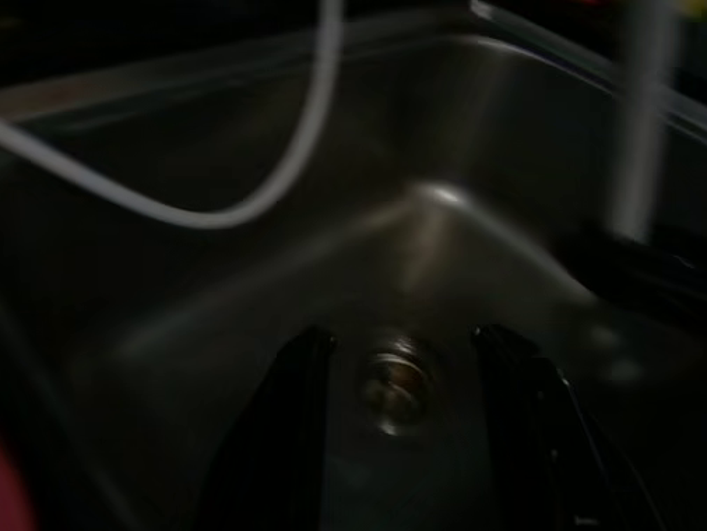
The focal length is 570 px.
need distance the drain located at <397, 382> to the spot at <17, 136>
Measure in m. 0.326 m.
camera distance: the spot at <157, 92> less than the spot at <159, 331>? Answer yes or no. Yes.
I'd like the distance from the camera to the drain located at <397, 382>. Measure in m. 0.472 m.
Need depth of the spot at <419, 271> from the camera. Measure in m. 0.546 m.
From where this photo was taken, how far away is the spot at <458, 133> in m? 0.567 m.
